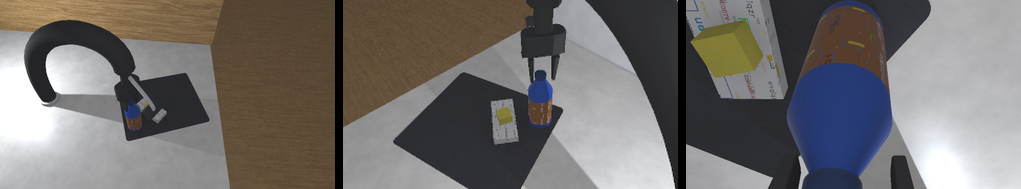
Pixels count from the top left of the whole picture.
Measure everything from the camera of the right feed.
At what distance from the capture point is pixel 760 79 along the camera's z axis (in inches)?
11.11

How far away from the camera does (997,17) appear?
0.26m

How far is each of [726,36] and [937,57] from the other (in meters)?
0.21

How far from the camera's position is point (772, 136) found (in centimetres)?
37.1

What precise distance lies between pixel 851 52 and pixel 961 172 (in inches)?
12.98

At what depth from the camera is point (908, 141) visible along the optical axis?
37.0 cm

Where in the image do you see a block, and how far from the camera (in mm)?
(729, 49), 231 mm

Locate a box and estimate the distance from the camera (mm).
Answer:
(761, 25), 245 mm

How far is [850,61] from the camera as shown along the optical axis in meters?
0.17

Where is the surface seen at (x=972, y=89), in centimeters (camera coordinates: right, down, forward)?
(14.2, -0.5, 31.1)

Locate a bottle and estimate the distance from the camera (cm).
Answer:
[841,108], 14.1 cm

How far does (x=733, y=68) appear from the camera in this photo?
24.3 cm

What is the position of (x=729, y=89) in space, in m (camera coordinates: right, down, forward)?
(-0.135, -0.005, 0.293)

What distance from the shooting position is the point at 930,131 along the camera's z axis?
356mm

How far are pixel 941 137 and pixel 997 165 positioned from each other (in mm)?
116

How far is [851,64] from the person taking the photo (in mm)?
162

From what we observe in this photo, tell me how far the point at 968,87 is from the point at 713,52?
0.882ft
